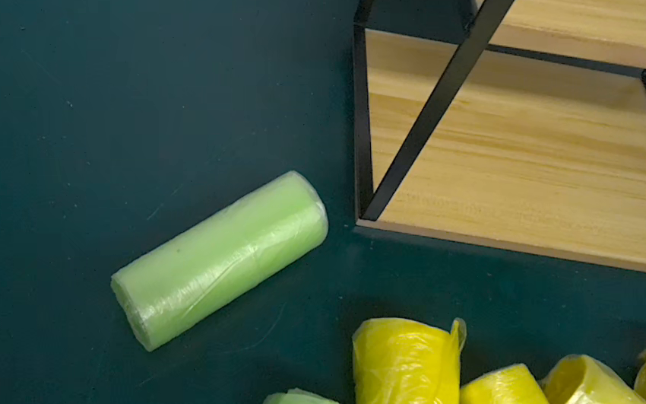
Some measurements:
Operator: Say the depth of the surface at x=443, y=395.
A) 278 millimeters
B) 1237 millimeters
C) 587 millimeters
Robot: A)
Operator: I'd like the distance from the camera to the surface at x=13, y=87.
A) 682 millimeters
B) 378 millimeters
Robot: B)
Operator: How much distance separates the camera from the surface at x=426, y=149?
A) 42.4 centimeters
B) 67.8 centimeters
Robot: A)
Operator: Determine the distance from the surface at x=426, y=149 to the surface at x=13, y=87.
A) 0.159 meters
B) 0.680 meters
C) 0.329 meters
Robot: C)
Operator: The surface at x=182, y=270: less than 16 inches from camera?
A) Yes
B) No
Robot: A)
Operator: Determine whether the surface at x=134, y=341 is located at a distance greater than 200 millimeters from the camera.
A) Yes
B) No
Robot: A)
